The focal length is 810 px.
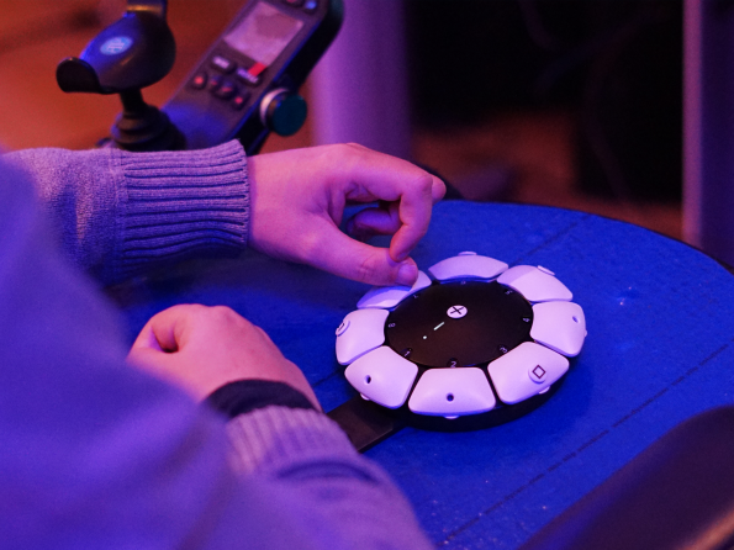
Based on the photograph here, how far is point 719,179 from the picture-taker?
131 centimetres

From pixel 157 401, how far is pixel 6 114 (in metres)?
2.44

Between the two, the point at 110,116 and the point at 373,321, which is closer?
the point at 373,321

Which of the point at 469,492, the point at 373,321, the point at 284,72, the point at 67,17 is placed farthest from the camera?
the point at 67,17

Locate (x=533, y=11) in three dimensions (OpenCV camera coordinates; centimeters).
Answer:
(42, -66, 205)

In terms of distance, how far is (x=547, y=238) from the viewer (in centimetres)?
71

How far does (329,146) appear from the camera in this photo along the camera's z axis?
0.69 m

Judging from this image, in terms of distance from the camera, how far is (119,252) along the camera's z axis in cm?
68

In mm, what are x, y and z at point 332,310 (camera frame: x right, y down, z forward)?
(-28, 29, 666)

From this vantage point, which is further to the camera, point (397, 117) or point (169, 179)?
point (397, 117)

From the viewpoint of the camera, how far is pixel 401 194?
25.2 inches

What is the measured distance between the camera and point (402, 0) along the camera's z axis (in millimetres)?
1490

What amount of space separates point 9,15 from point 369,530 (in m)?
3.14

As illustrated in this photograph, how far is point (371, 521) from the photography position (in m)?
0.36

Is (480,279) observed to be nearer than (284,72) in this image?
Yes

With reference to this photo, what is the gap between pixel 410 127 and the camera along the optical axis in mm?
1577

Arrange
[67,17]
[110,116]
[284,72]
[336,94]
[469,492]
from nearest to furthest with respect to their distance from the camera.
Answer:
[469,492] < [284,72] < [336,94] < [110,116] < [67,17]

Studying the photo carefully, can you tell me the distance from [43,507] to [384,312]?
39 cm

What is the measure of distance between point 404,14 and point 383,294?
101 centimetres

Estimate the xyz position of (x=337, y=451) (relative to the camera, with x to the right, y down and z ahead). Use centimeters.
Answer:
(-1, 9, 39)

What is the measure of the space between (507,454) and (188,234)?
0.34 metres

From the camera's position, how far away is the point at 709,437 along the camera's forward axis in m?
0.39

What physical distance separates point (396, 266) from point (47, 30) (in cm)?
268
